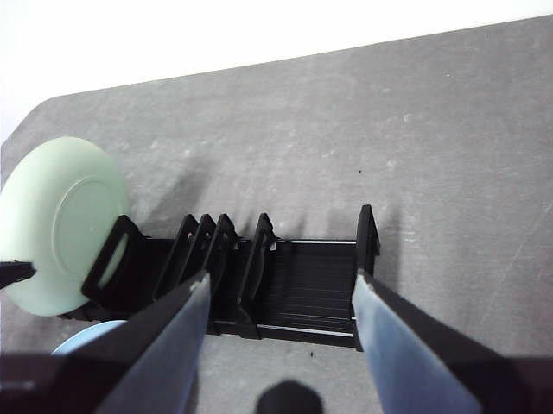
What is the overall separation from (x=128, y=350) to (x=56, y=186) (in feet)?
1.146

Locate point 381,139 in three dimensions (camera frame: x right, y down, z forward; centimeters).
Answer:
(13.2, -9.0, 52.4)

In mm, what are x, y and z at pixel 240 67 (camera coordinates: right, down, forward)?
(-81, -264, 742)

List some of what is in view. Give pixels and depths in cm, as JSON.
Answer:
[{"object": "rack", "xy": [293, 292], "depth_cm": 42.2}]

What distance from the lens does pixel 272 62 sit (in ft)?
2.359

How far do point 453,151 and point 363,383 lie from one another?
0.292m

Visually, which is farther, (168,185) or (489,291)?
(168,185)

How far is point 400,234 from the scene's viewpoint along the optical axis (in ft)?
1.413

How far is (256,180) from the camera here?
21.63 inches

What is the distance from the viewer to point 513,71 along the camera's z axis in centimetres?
52.5

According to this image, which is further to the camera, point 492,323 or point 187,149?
point 187,149

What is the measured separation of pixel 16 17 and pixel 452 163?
0.848 m

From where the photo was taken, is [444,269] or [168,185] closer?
[444,269]

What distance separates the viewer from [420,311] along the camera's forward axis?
0.102 m

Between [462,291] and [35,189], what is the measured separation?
1.339 feet

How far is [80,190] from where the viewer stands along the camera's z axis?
40.1cm

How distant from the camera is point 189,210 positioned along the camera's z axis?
55.3cm

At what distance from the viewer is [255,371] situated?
388mm
